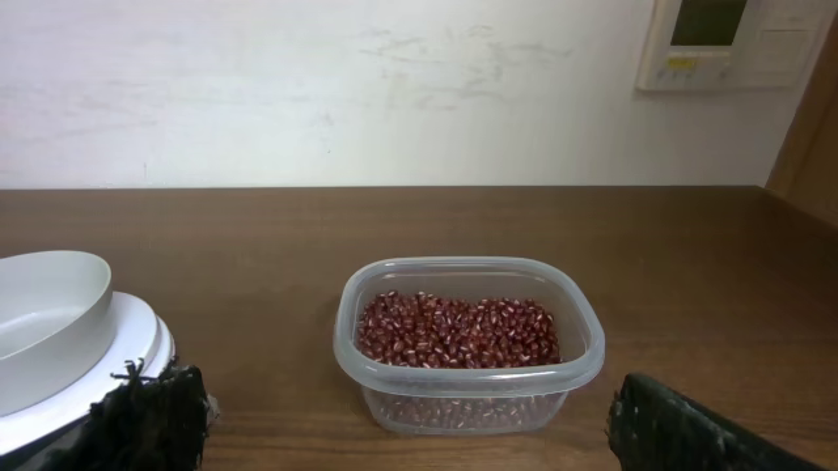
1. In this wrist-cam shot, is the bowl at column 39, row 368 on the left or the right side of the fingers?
Left
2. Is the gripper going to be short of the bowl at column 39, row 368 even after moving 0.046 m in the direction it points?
Yes
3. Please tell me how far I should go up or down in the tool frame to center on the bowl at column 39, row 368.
0.092 m down
